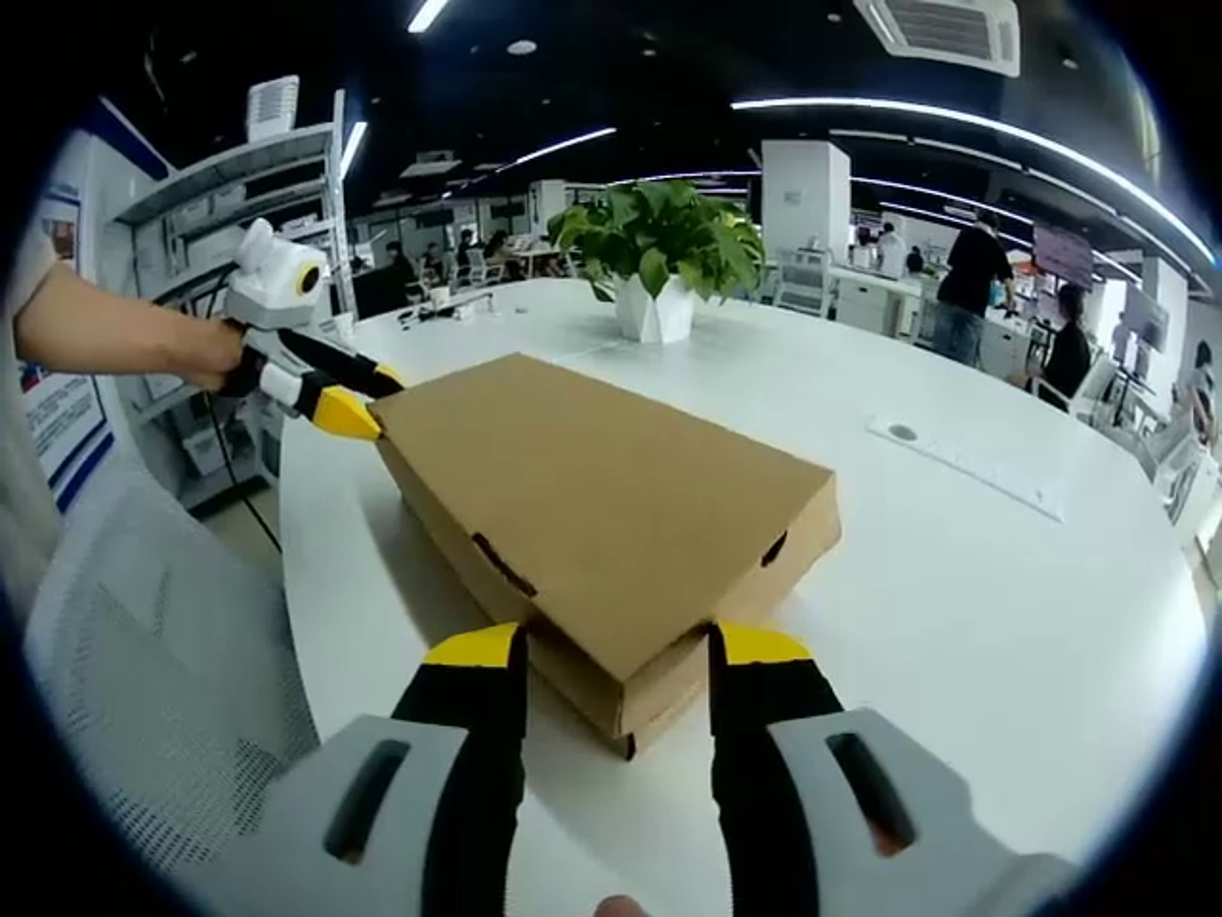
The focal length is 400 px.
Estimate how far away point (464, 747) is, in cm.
5.4
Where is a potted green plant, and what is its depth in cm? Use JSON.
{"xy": [659, 247], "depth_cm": 57.8}
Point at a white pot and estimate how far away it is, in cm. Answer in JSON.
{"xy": [652, 319], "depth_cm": 67.6}
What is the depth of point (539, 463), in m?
0.182
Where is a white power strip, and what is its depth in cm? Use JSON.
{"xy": [892, 430], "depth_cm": 40.7}
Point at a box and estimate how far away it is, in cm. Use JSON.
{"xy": [604, 516], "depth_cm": 14.7}
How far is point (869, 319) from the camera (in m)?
2.434
